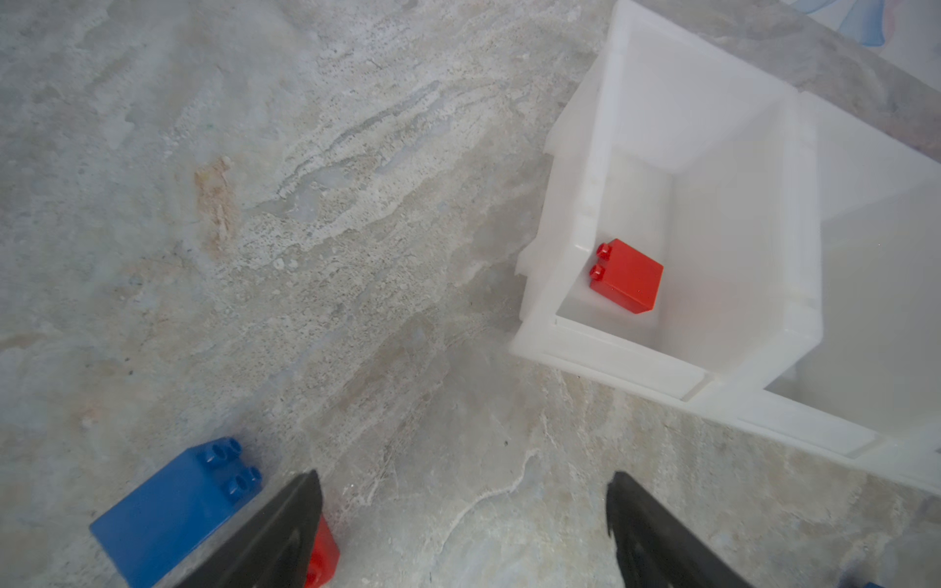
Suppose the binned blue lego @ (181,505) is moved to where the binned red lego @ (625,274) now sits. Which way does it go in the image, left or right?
right
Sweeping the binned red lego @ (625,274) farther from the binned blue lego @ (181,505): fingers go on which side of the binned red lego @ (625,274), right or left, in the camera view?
left
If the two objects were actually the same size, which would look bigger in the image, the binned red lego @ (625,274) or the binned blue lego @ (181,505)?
the binned blue lego
